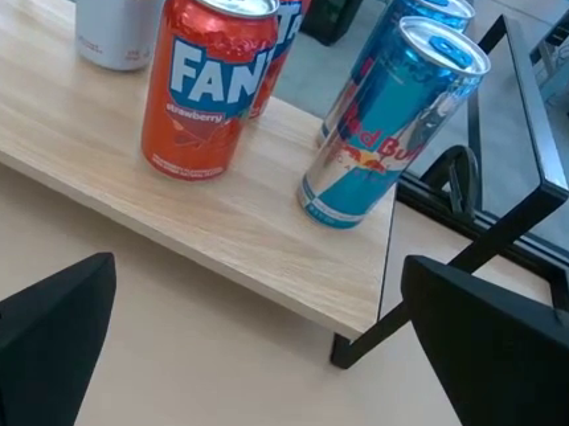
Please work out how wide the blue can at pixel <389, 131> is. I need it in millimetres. 51 millimetres.
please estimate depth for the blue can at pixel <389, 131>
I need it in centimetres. 24.2 centimetres.
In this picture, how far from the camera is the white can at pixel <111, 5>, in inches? 12.1 inches.
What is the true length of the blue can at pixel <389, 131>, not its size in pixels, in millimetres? 140 millimetres.
